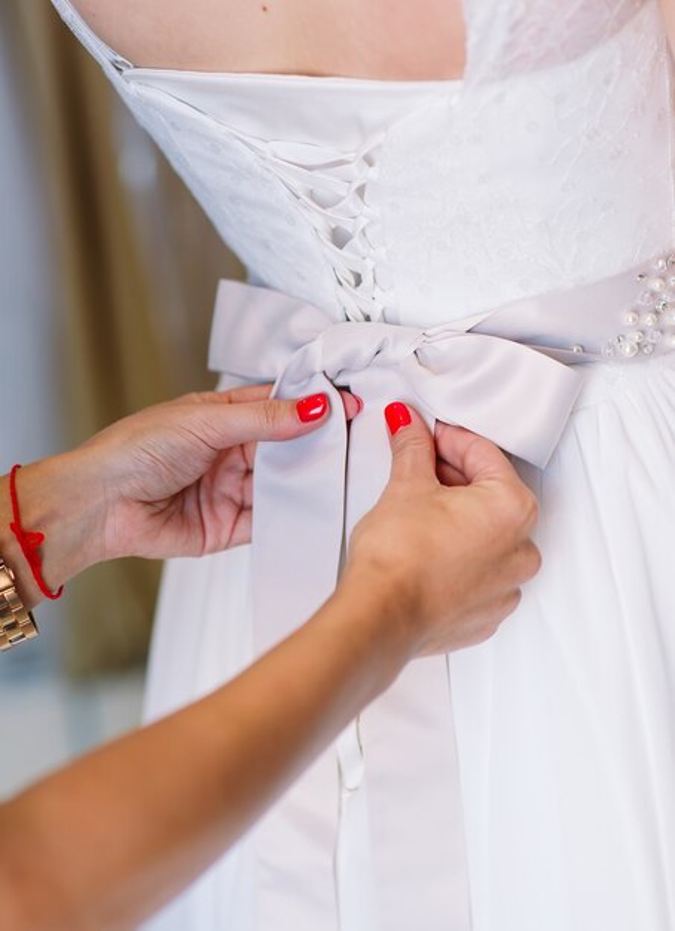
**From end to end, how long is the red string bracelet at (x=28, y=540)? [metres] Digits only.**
0.063

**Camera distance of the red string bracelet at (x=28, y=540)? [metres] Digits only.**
0.860

